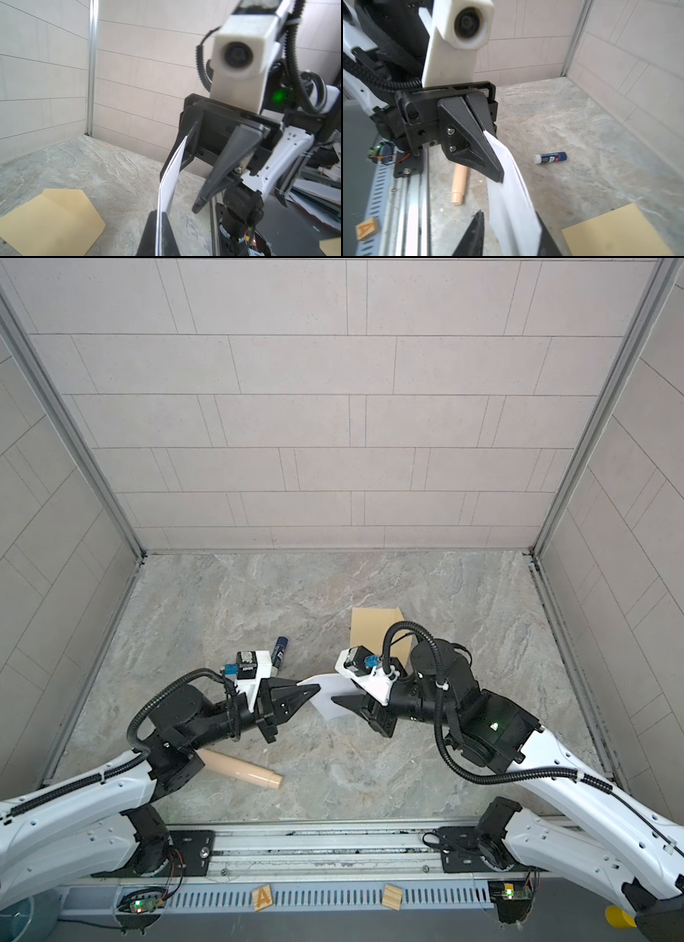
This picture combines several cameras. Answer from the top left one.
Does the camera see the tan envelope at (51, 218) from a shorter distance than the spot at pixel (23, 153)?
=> Yes
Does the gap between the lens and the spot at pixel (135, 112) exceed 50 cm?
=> Yes
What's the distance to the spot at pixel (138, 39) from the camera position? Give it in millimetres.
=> About 681 mm
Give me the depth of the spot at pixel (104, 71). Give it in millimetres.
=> About 743 mm
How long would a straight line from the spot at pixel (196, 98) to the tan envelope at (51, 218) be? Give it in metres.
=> About 0.432 m
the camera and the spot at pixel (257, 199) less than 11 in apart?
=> No
